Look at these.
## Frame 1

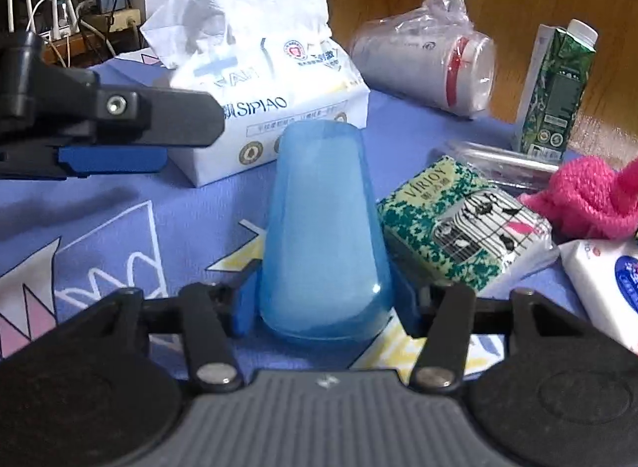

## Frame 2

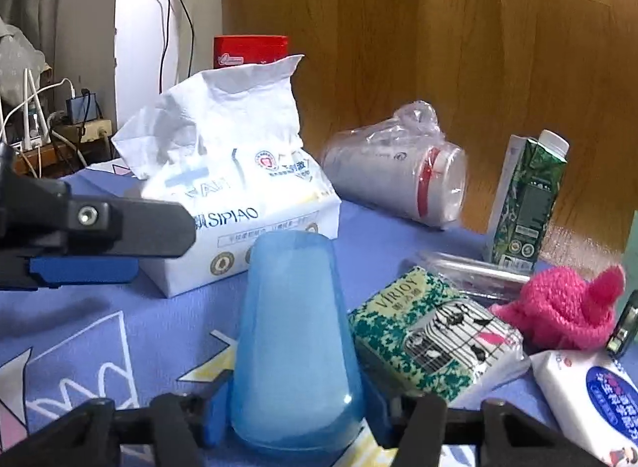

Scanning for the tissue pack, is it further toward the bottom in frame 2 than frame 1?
yes

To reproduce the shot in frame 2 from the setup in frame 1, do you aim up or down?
up

